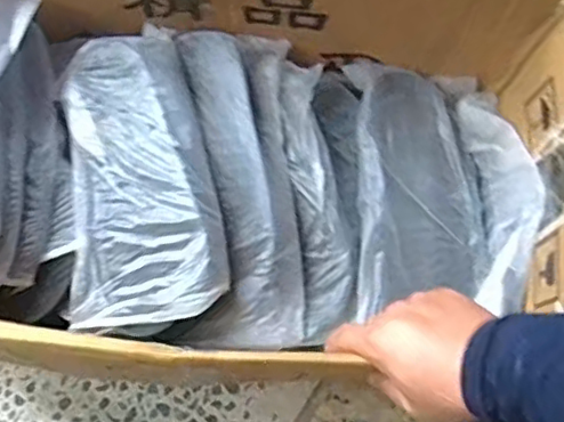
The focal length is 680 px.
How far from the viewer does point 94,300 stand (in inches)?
24.17

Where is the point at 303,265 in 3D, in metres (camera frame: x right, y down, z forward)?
(0.019, 0.053, 0.674)

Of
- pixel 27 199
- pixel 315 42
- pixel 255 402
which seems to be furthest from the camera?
pixel 255 402

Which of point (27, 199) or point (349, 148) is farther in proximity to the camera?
point (349, 148)

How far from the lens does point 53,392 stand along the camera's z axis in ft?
2.455

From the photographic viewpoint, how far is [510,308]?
0.641 metres

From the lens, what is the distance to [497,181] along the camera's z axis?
68.7cm

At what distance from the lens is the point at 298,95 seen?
27.58 inches

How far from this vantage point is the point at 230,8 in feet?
2.112

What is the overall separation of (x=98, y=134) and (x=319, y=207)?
0.747ft

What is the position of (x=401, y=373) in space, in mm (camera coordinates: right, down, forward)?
(75, 104, 452)

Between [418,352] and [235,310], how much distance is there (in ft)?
0.772

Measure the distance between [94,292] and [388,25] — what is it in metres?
0.372

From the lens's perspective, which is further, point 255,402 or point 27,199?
point 255,402

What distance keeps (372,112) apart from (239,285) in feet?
0.737

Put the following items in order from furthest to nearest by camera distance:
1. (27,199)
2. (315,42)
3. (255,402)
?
1. (255,402)
2. (315,42)
3. (27,199)

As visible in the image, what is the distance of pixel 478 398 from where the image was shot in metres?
0.428

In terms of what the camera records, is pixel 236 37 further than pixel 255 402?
No

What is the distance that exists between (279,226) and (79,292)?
7.82 inches

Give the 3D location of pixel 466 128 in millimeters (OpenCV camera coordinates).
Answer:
(187, -86, 720)

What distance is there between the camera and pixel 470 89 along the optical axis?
715mm

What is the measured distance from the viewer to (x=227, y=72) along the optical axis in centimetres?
66.6

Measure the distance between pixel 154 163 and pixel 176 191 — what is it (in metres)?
0.035
